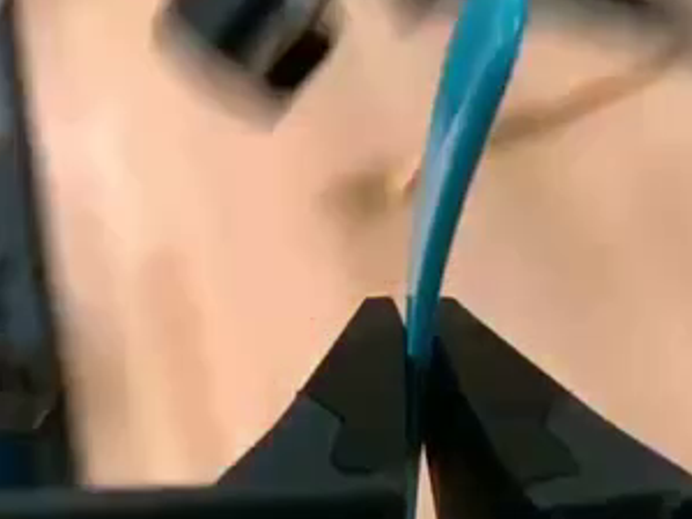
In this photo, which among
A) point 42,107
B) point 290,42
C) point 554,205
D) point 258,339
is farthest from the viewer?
point 42,107

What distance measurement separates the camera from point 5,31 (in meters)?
0.586

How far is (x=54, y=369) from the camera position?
1.518ft

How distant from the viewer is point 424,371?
0.287 feet

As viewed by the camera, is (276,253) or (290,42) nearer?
(290,42)

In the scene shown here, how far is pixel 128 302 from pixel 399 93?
0.205m

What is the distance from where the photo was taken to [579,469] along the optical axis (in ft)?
0.205

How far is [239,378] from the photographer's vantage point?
1.360 ft

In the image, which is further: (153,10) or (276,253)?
(153,10)

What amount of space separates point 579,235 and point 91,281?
0.300 m

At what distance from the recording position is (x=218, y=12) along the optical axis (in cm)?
17.0

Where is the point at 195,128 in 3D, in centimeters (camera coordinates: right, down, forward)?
(-9.5, -8.3, 47.4)

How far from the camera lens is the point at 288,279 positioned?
0.417 m

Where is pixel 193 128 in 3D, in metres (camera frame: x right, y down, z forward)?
(-0.097, -0.083, 0.475)

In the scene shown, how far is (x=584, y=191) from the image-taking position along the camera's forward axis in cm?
36.0

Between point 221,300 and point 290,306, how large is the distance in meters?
0.046

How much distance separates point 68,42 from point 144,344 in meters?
0.249

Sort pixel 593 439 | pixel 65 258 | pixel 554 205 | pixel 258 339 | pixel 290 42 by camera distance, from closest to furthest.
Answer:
pixel 593 439, pixel 290 42, pixel 554 205, pixel 258 339, pixel 65 258

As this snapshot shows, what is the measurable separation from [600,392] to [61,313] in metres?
0.330

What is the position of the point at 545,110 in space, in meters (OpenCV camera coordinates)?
(0.100, -0.075, 0.378)

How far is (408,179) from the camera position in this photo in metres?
0.400

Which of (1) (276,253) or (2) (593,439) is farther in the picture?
(1) (276,253)

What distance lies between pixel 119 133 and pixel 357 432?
471 mm
